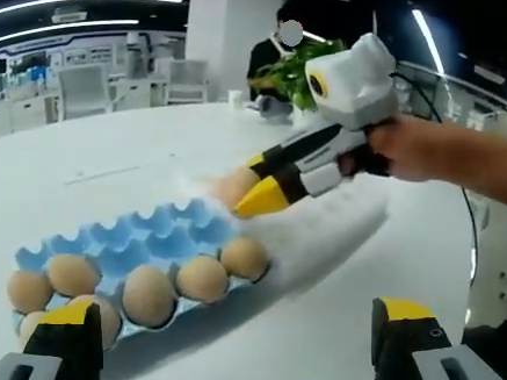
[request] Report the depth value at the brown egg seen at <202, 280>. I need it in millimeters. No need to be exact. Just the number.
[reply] 176
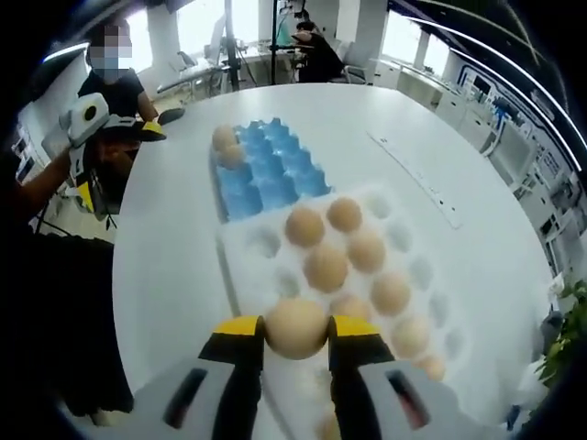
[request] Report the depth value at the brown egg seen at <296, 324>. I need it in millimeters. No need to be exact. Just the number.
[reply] 93
